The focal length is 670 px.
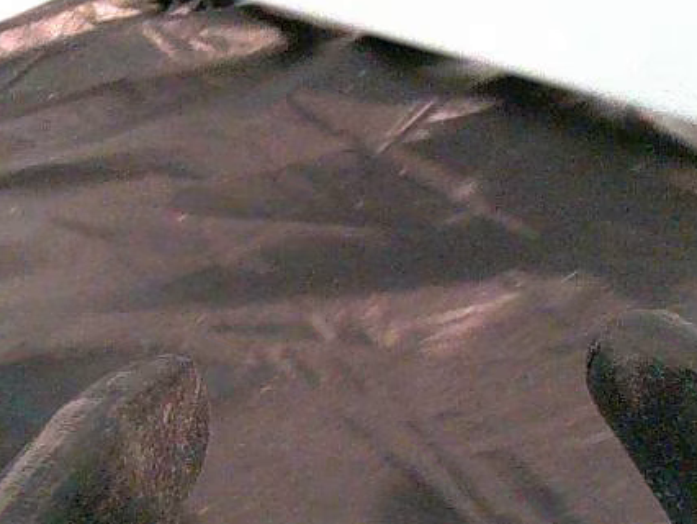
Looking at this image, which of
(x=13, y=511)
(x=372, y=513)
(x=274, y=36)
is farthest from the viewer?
(x=274, y=36)

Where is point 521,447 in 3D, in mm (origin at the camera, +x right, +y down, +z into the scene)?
(50, 54, 191)

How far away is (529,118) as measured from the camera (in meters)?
0.312

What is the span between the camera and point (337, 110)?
13.14 inches

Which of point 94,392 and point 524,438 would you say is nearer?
point 94,392

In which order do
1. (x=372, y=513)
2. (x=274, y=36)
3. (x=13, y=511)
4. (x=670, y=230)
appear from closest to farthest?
(x=13, y=511) < (x=372, y=513) < (x=670, y=230) < (x=274, y=36)

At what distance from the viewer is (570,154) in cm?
29.1

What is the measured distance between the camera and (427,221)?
0.268 m

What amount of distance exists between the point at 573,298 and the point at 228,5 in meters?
0.318

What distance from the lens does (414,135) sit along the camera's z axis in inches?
12.29

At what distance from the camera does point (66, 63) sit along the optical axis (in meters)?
0.399

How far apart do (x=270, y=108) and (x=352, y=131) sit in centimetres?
4.9

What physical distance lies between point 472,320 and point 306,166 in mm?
116

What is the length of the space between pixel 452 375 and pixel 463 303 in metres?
0.032

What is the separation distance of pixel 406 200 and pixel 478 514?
0.139 m

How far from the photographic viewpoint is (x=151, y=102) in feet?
1.159

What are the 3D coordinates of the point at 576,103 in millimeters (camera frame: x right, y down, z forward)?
(108, -75, 317)

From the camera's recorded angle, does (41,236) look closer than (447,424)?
No

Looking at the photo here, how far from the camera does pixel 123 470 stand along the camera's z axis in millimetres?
73

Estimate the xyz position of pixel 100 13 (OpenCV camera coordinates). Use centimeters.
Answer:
(-16.8, -16.7, 45.3)

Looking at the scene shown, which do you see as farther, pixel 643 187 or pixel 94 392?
pixel 643 187

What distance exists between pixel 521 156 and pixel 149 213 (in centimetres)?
16.3

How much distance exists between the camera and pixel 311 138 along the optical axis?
0.319 m
